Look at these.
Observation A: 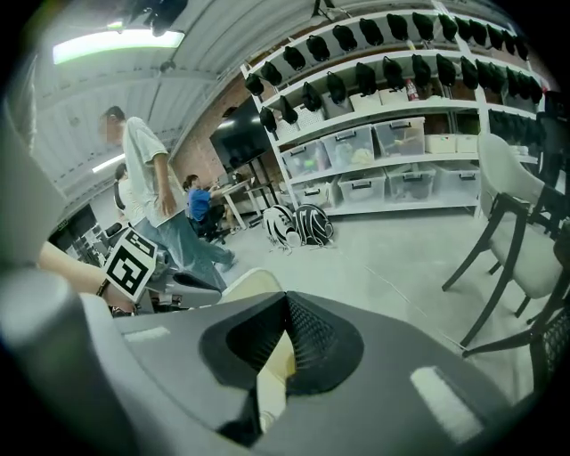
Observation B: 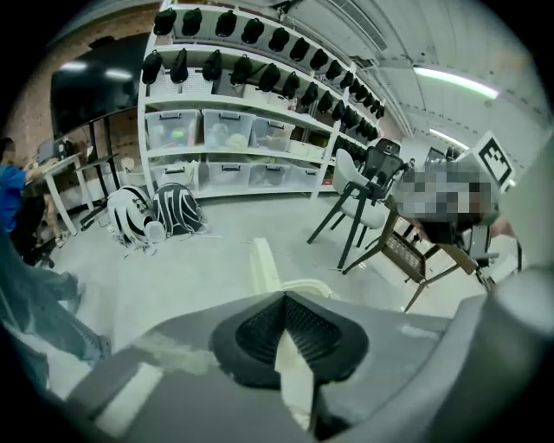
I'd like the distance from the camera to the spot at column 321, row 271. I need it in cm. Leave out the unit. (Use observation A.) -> 99.2
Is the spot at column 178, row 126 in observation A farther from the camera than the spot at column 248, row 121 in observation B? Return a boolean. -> true
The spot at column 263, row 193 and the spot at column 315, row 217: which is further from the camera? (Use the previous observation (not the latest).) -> spot at column 263, row 193
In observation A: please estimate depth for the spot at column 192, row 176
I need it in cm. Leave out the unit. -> 185.8
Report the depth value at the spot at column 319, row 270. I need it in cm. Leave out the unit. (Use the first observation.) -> 100.2
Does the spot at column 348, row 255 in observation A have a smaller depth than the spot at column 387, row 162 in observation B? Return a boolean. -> true
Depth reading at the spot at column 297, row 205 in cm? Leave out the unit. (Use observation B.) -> 166.1
